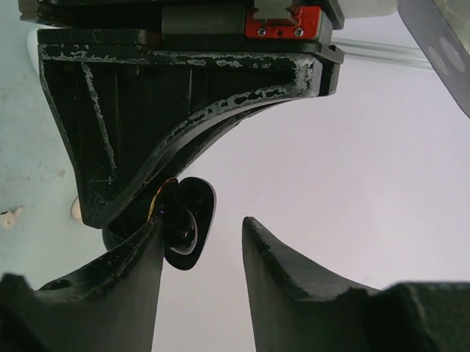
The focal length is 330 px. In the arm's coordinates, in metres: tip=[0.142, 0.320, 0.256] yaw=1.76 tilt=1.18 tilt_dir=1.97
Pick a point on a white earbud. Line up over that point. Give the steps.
White earbud: pixel (9, 215)
Going straight down, the gripper lands at: (186, 216)
Gap right in the image: about 0.050 m, after correcting for the viewing angle (in raw pixels, the point is left of the landing spot)
Gap up in the image: about -0.139 m
Image right, in the arm's axes = (cos(yaw), sin(yaw)) = (cos(1.76), sin(1.76)) = (-0.188, 0.982)
Image up, in the arm's axes = (-sin(yaw), cos(yaw)) = (-0.982, -0.188)
Move = gap right * image right + gap up * image up = 0.050 * (-0.188, 0.982) + (-0.139) * (-0.982, -0.188) = (0.127, 0.075) m
Target = tip + move = (0.142, 0.320) + (0.127, 0.075) = (0.269, 0.395) m
Distance to move = sqrt(0.127^2 + 0.075^2) = 0.147 m
Already lined up (within 0.02 m)? 0.147 >= 0.02, so no
